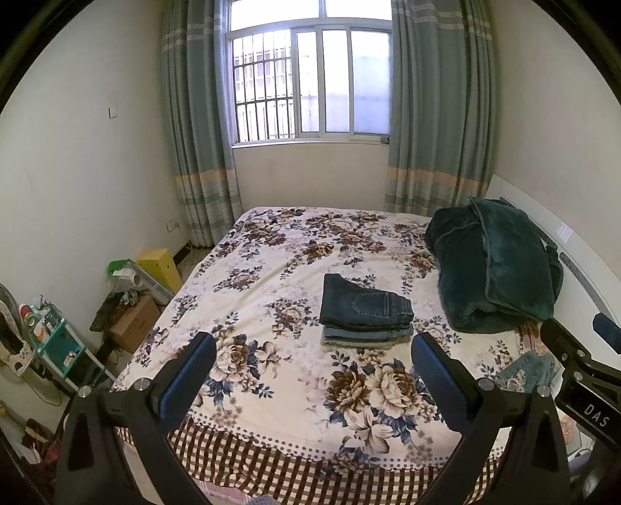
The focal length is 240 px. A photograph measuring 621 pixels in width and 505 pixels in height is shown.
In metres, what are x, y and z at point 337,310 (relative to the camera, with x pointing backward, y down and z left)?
(-0.758, 0.155, -0.084)

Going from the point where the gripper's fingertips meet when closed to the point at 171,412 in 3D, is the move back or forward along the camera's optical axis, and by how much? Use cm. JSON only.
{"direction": "back", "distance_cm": 6.0}

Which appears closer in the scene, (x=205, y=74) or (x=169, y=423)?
(x=169, y=423)

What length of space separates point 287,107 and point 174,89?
1.029 m

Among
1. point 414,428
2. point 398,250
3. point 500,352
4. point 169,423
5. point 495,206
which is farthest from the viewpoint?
point 398,250

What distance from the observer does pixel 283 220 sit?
1.607 metres

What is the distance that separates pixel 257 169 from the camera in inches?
73.33

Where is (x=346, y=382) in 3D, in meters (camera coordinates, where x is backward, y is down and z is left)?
(-0.690, 0.387, -0.110)

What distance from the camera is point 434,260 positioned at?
117.8cm

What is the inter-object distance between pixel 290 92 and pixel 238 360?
6.614 ft

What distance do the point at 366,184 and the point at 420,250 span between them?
0.789m

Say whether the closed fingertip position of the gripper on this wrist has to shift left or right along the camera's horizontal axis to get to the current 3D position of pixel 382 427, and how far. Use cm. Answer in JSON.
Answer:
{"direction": "right", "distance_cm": 20.6}

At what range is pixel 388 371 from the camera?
713 millimetres

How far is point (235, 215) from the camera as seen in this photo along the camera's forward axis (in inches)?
80.61

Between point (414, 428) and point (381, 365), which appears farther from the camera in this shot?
point (381, 365)

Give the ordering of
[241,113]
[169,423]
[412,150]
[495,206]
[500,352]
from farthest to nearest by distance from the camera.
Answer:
[241,113], [412,150], [495,206], [500,352], [169,423]

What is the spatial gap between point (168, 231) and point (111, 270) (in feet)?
2.652

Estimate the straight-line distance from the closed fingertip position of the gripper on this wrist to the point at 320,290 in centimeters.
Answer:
92.4

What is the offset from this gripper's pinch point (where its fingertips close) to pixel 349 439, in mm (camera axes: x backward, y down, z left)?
(-398, 468, -106)

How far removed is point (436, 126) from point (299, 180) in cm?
117.5

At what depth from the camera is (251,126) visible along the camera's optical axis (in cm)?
185.8

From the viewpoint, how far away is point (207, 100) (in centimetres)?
140.9

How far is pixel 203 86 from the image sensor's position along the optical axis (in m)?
1.346

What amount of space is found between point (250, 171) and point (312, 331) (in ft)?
5.101

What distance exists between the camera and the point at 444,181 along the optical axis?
5.203ft

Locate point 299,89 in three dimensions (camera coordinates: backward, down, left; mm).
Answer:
(-1574, -1440, 107)
